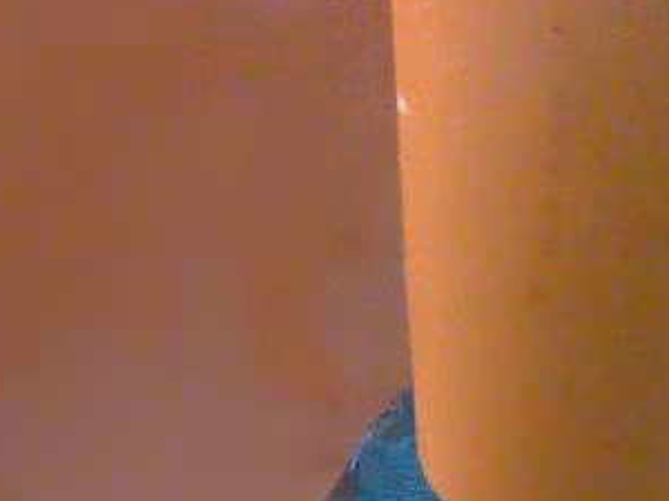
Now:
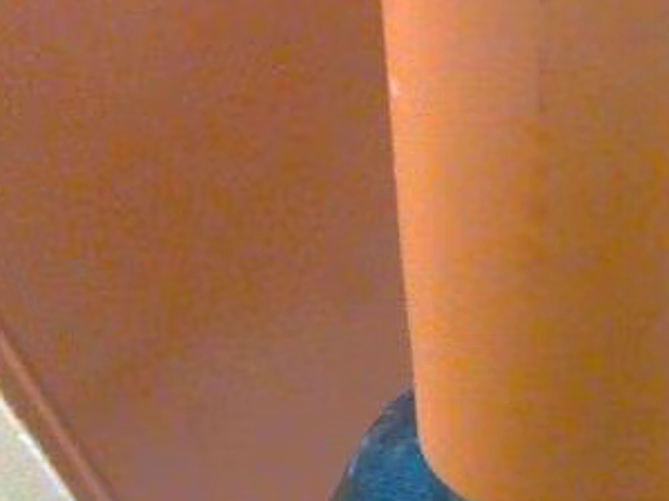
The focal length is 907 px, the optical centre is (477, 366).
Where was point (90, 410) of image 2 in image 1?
out of view
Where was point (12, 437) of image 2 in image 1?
out of view
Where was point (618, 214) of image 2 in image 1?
moved
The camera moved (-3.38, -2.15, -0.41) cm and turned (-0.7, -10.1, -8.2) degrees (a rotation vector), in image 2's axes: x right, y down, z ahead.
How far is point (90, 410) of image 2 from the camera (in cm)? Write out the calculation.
In image 1: out of view, so can't triangulate
Depth ~ 84.8 cm
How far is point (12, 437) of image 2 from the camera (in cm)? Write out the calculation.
In image 1: out of view, so can't triangulate
Depth ~ 86.9 cm
